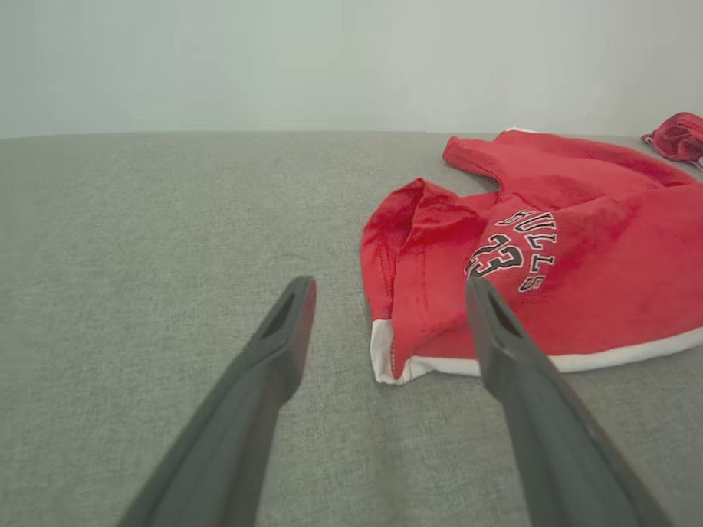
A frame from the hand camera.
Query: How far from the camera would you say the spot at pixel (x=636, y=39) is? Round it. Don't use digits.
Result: Sixty-two centimetres
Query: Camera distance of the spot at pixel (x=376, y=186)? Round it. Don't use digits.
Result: Thirty-one centimetres
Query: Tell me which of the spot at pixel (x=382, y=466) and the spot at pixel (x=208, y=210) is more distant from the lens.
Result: The spot at pixel (x=208, y=210)
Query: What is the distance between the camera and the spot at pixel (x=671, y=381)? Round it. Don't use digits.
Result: Nineteen centimetres
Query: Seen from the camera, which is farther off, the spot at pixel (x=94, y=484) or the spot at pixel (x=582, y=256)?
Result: The spot at pixel (x=582, y=256)
